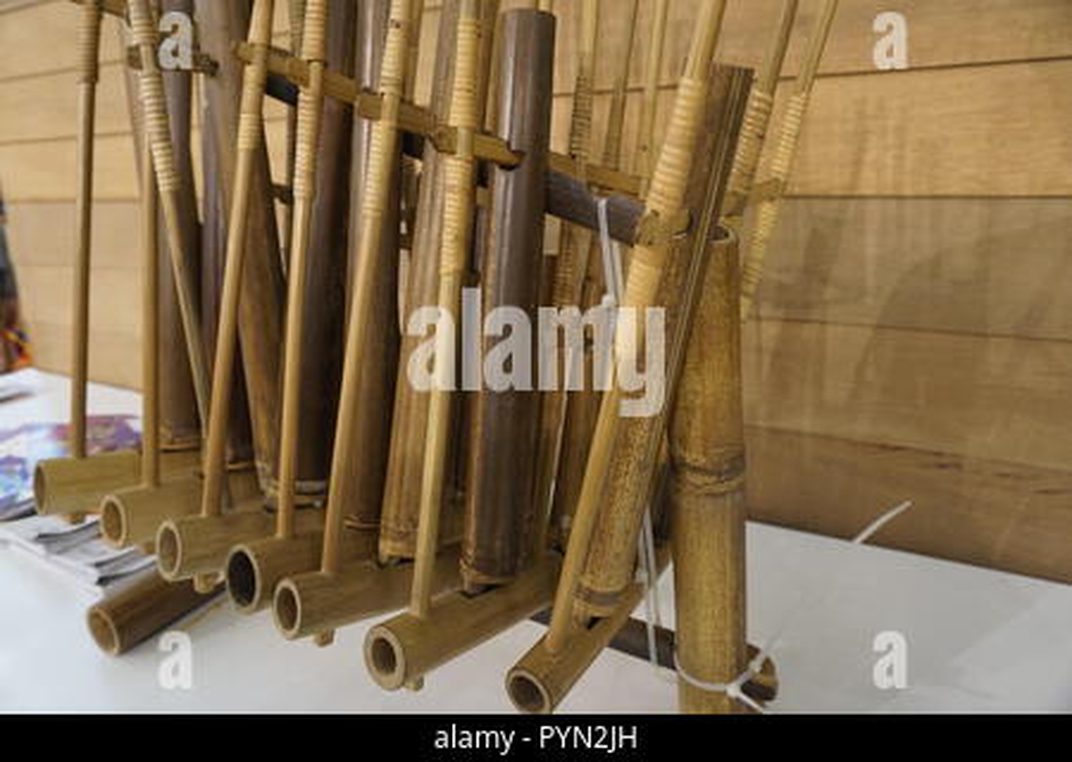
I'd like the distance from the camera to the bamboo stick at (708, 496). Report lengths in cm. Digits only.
54.3
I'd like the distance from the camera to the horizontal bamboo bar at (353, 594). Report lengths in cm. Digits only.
52.2
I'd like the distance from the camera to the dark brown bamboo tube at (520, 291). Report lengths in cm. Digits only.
50.8
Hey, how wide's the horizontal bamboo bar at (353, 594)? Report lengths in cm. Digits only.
2.8
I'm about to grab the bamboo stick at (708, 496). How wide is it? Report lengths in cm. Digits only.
4.0
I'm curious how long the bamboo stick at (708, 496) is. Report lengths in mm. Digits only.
261
